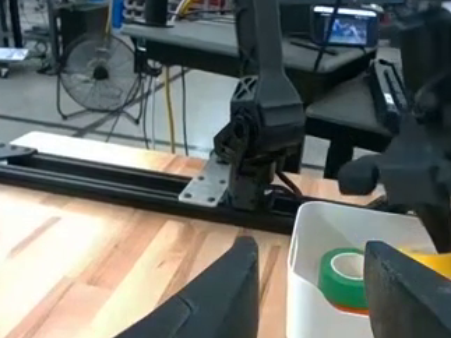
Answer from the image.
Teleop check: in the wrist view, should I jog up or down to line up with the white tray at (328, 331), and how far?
down: 186 mm

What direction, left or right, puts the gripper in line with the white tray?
right

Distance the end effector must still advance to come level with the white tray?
207 mm

